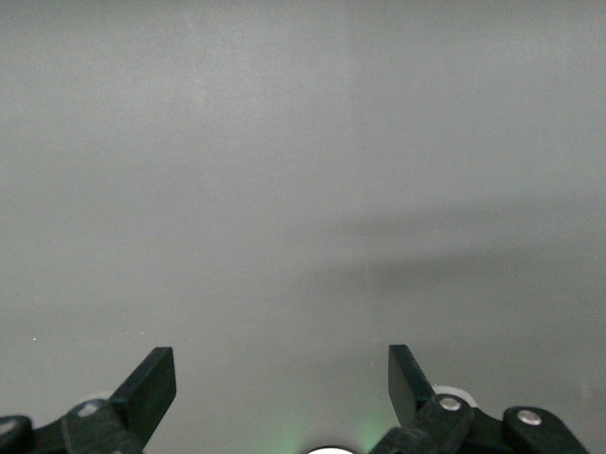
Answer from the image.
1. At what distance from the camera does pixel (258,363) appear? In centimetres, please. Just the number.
61
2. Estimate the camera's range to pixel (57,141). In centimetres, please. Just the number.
53
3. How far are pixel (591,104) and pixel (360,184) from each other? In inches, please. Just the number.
13
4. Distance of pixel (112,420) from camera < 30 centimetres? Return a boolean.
True
